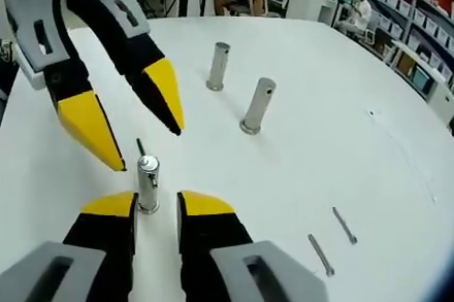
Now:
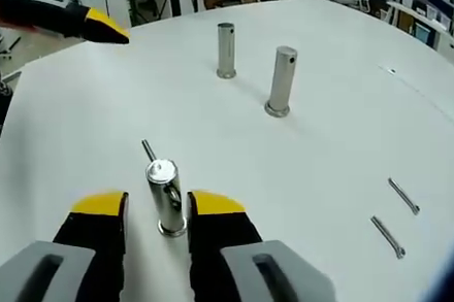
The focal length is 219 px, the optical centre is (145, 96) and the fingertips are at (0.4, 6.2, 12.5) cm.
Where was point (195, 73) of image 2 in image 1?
[187, 80]
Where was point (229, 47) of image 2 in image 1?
[221, 65]
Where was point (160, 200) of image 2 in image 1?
[144, 184]
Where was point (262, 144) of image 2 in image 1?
[229, 155]
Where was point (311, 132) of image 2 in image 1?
[274, 154]
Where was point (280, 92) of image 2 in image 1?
[254, 114]
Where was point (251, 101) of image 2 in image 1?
[229, 115]
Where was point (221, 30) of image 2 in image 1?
[217, 49]
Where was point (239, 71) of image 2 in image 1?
[226, 86]
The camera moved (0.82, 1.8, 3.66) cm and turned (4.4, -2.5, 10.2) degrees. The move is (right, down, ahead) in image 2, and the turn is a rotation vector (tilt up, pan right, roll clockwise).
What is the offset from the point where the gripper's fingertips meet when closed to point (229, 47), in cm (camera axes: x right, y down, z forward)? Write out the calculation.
Match in image 1: (221, 65)
Lens distortion: small
Without the rotation = (221, 65) rotated by (-4.4, 2.5, -10.2) degrees = (226, 68)
Shift in y = 68 − 47 = 21 px
Pixels from centre = 68 − 96 = -28 px
Depth = (focal length × move down − pixels from centre × move ahead) / shift = (219 × 1.8 − (-28) × 3.66) / 21 = (394.2 − (-102.48)) / 21 = 496.68 / 21 = 23.7 cm
Right of the camera ≈ 9.7 cm
Down from the camera ≈ -5.7 cm
Offset = (right, down, depth) − fingertips = (9.7, -5.7, 23.7) − (0.4, 6.2, 12.5) = (9.3, -11.9, 11.2) cm
Would the fingertips close on that exact spot? no
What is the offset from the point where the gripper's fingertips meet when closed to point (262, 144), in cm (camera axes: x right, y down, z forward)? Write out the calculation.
Match in image 1: (229, 155)
Lens distortion: too large to triangulate
Depth ≈ 16.0 cm
Right of the camera ≈ 9.7 cm
Down from the camera ≈ 4.0 cm
Offset = (right, down, depth) − fingertips = (9.7, 4.0, 16.0) − (0.4, 6.2, 12.5) = (9.3, -2.2, 3.5) cm
Would the fingertips close on that exact spot? no
